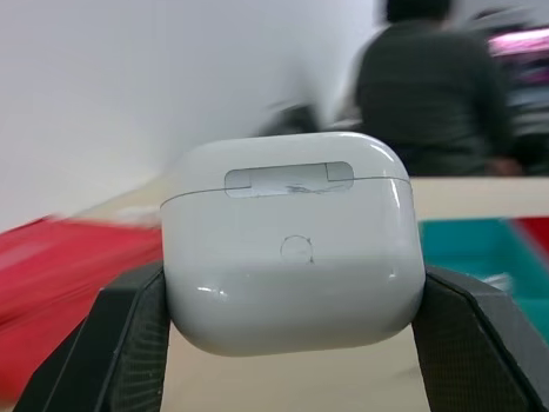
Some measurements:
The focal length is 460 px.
**Question:** How about the white case seen at (290, 231), does it exceed 0.1 metres across?
(1) Yes (2) No
**Answer:** 2

**Question:** What's the distance from my viewpoint to the white case seen at (290, 231)?
(1) 0.010 metres (2) 0.044 metres (3) 0.090 metres (4) 0.021 metres
**Answer:** 3

